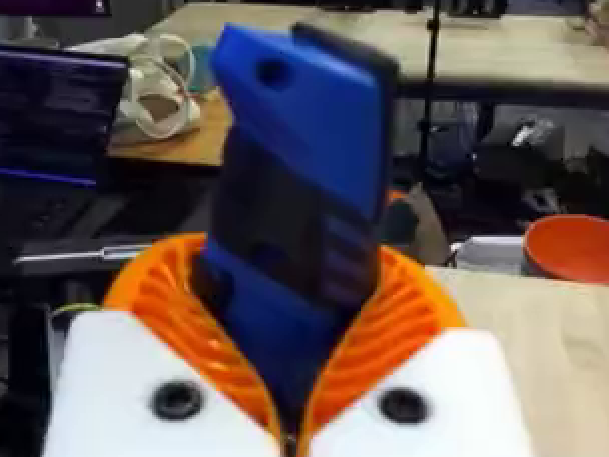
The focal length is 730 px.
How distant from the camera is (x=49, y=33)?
84.58 inches

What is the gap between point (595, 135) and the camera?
3.50 meters

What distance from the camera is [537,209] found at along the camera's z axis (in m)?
2.76

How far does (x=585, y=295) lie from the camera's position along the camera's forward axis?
0.83 meters

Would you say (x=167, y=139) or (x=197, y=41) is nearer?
(x=167, y=139)

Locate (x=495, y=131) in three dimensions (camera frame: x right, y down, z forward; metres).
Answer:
(0.842, -0.432, 3.263)

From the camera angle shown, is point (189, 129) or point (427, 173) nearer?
point (189, 129)

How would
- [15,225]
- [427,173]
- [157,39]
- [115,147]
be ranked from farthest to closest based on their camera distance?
[427,173] → [157,39] → [115,147] → [15,225]

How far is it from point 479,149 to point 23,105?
230.3 centimetres

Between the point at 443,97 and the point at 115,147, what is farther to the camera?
the point at 443,97

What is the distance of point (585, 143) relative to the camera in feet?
11.16

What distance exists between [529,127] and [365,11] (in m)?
0.86

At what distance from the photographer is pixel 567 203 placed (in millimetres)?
2728

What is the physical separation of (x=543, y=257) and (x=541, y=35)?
187.8 centimetres

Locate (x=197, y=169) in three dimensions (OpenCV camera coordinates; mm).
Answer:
(-190, -105, 1287)

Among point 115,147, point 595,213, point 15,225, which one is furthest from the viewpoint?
point 595,213

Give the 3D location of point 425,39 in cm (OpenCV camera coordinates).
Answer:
(40.2, -63.4, 244.0)

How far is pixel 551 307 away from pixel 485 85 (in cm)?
150.0

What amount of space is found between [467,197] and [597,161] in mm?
495

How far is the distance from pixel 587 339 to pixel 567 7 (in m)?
4.18

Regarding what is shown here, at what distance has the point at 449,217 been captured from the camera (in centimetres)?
279.1

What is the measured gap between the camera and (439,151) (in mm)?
3213

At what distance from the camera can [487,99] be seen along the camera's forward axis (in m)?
2.21
